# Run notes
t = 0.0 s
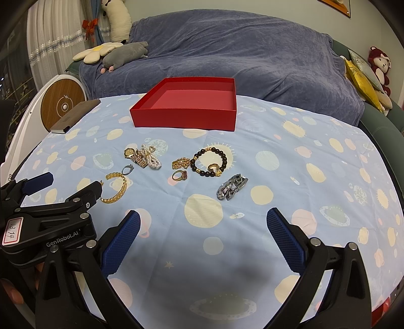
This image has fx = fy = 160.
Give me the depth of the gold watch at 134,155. It's roughly 28.0 centimetres from the lens.
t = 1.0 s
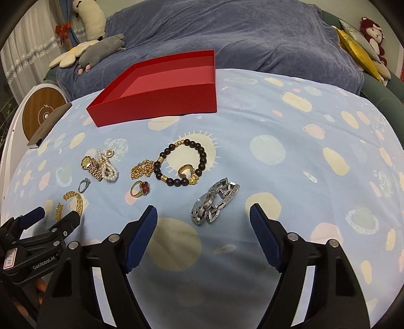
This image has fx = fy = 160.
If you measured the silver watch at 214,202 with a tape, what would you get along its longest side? around 5.3 centimetres
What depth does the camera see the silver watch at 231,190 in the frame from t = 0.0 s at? 21.8 centimetres, roughly.
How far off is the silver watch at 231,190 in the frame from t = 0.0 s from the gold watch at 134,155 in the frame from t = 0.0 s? My estimate is 19.1 centimetres.
